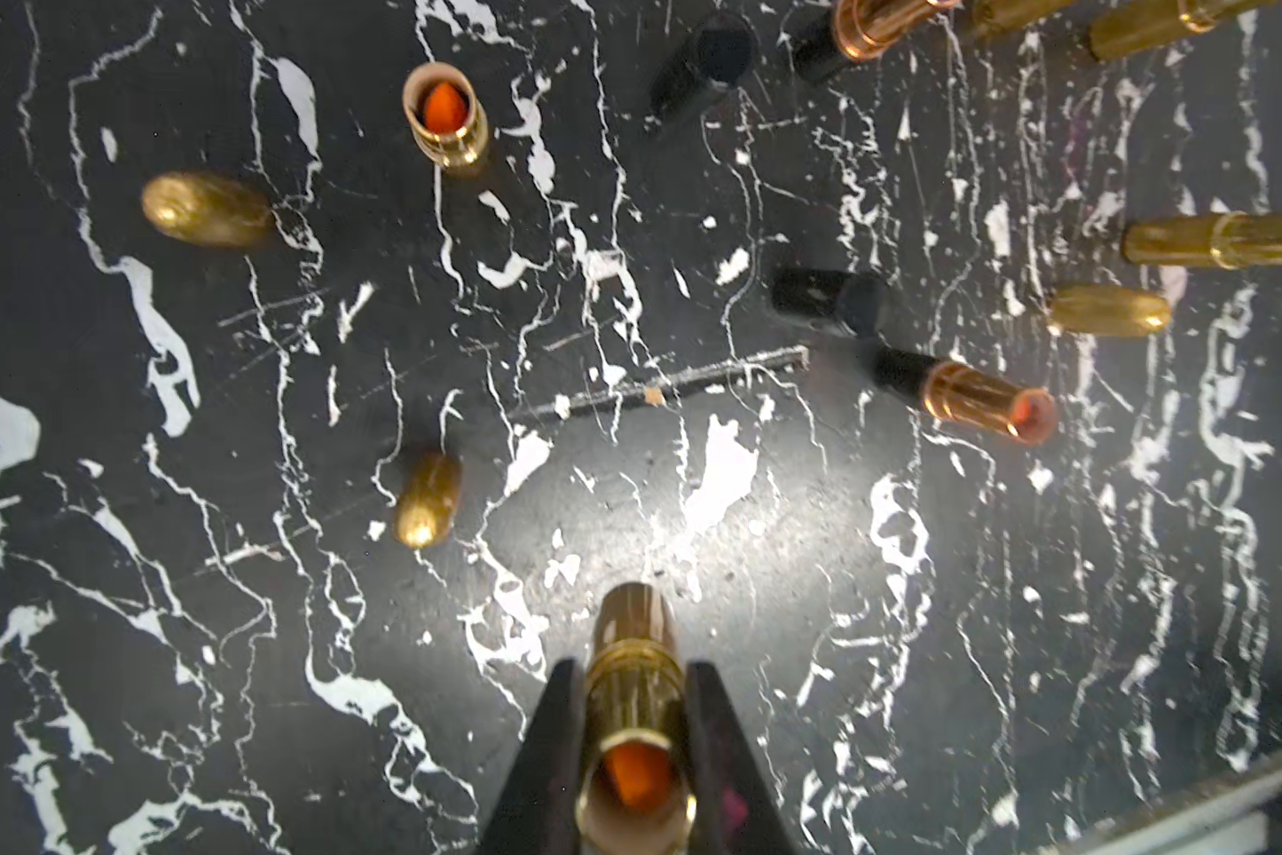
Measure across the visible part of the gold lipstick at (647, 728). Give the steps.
Actual size ≈ 1.4 cm
Opposite edges: (583, 728), (687, 728)
Size in pixels = 687 − 583 = 104 px
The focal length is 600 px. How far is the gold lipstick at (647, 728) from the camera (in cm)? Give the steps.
Distance = focal length × actual size ÷ size in pixels = 600 × 1.4 ÷ 104 = 8.1 cm
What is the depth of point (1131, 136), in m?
0.244
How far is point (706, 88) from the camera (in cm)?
16.4
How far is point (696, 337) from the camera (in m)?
0.218
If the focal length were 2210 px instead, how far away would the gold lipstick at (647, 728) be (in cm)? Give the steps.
Distance = focal length × actual size ÷ size in pixels = 2210 × 1.4 ÷ 104 = 29.8 cm
